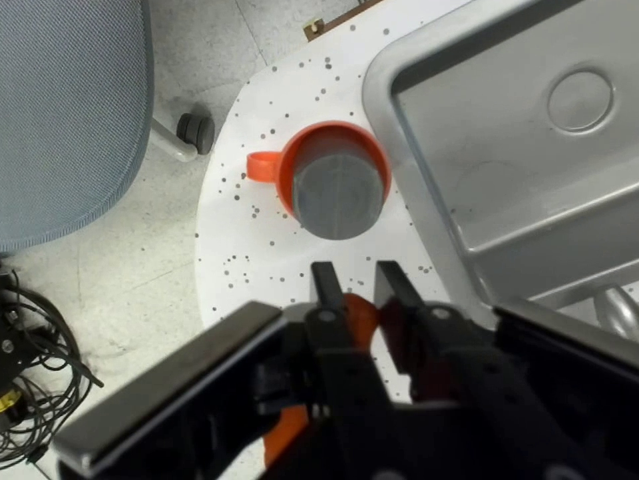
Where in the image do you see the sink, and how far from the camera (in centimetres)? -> [506, 146], 33.8 cm
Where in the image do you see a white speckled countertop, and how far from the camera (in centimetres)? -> [253, 247], 29.9 cm
